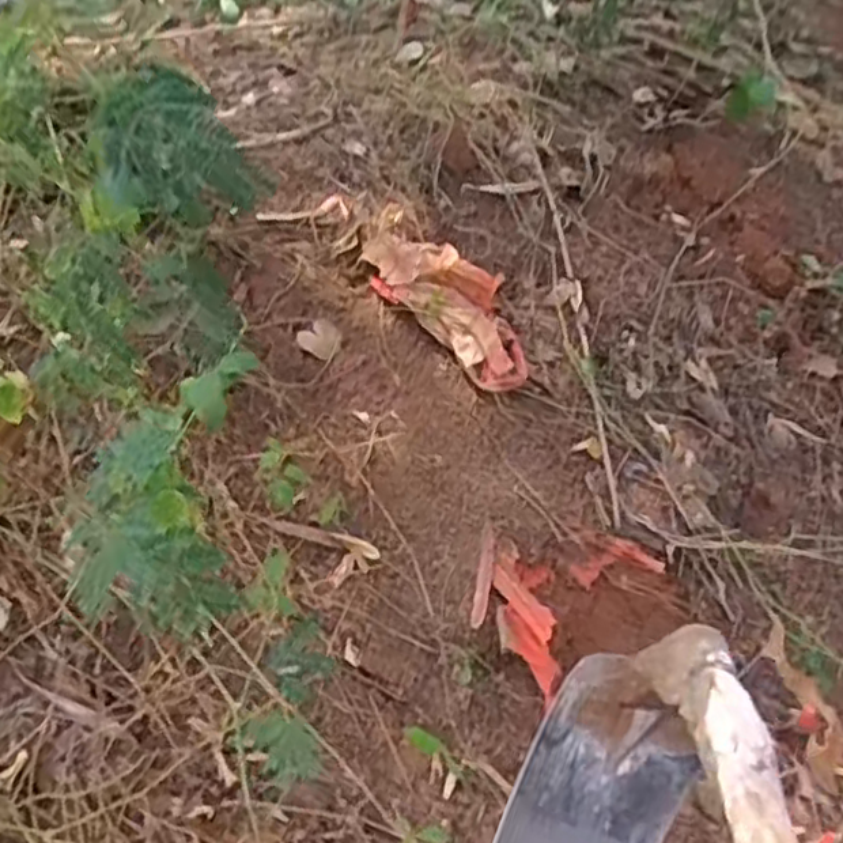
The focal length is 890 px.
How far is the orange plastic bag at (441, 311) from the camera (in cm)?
149.7
